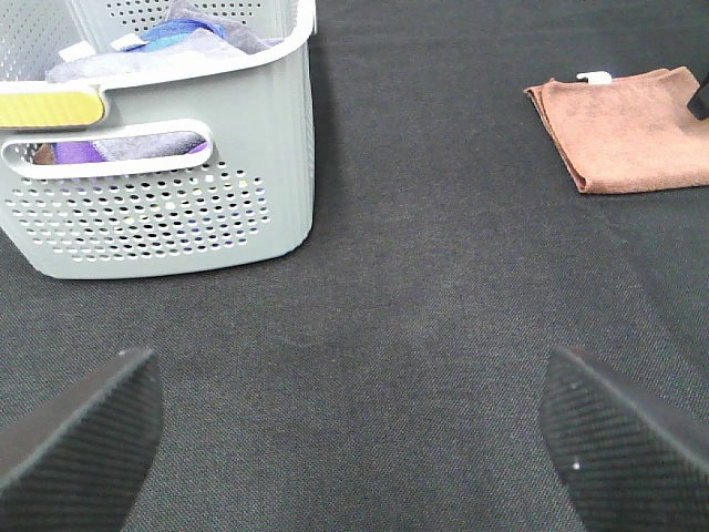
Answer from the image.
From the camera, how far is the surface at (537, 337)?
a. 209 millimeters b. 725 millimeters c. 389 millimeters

c

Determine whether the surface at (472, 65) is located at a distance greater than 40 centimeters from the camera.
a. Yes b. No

a

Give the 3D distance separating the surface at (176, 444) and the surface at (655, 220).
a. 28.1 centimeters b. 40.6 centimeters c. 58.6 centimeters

b

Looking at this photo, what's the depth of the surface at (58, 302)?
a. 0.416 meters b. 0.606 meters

a

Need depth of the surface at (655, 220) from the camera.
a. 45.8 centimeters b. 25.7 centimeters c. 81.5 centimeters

a

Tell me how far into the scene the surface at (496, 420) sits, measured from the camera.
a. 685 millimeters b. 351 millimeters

b

